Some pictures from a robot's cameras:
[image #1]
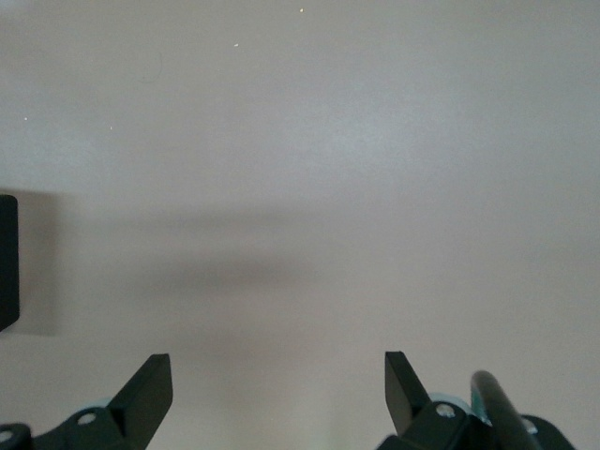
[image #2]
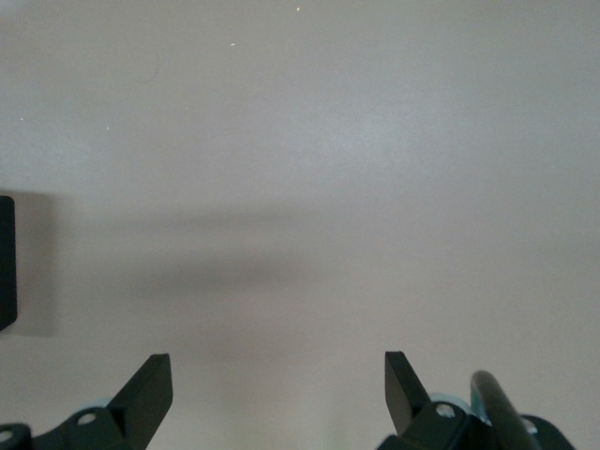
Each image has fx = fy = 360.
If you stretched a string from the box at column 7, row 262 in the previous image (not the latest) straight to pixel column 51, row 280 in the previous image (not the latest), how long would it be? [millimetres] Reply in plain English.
67 millimetres or so.
